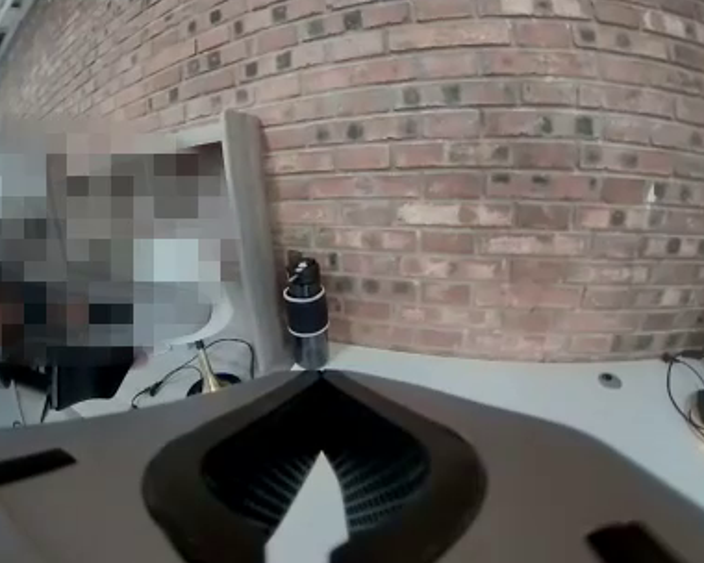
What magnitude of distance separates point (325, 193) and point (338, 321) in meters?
0.324

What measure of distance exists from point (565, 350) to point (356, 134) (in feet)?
2.257

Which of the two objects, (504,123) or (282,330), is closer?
(504,123)

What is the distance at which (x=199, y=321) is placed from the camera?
0.160 m

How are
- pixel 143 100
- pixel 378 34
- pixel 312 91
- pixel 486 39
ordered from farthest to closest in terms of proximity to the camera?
pixel 143 100
pixel 312 91
pixel 378 34
pixel 486 39

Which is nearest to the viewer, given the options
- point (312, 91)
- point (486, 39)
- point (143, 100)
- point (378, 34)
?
point (486, 39)

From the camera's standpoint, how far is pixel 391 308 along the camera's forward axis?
0.668 meters

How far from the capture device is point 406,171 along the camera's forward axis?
53.5cm

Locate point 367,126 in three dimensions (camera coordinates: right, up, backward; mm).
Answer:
(37, 309, -515)

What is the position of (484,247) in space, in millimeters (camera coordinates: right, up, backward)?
(273, 65, -557)

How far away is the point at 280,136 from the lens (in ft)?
1.857

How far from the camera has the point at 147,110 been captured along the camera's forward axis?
627 mm

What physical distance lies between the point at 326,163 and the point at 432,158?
0.221 m

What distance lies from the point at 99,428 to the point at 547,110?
2.179ft

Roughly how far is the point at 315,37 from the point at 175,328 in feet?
2.038

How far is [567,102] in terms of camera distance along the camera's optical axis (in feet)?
1.316

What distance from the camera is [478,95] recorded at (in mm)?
440

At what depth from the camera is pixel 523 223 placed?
20.37 inches

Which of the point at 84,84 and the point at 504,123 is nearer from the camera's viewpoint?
the point at 504,123

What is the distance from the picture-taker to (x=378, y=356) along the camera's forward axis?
69.7cm

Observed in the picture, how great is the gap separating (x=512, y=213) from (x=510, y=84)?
0.814 ft

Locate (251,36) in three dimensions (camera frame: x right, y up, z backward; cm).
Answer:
(-22.5, 56.7, -47.9)

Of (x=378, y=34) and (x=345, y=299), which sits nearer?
(x=378, y=34)
